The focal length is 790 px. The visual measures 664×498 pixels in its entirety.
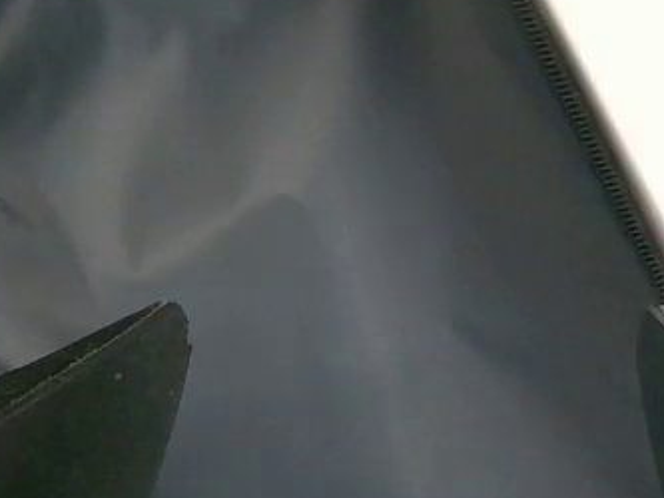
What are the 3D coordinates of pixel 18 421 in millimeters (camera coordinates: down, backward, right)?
(20, -97, -36)

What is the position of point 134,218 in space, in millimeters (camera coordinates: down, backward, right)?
(-13, -345, -82)

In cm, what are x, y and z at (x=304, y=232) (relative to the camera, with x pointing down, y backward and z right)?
(-0.7, -32.0, -1.0)

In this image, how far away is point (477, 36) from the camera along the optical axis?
10.87 inches

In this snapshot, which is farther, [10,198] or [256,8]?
[10,198]

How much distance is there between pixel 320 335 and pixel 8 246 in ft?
0.48

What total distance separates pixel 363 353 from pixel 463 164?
93 millimetres

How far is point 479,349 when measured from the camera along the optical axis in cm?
32.7

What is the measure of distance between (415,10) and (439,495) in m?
0.21

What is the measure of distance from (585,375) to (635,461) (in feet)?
0.15

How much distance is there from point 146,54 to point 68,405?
23.8 cm

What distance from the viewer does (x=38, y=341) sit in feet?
1.24

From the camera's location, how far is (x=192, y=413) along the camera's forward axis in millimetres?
370

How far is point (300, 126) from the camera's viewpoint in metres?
0.31

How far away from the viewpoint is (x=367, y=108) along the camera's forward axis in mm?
295

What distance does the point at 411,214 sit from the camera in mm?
302

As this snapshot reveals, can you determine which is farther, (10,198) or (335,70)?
(10,198)

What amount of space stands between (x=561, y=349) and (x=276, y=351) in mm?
122

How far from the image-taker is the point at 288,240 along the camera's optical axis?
32.3 cm

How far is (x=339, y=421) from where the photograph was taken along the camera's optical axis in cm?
35.0
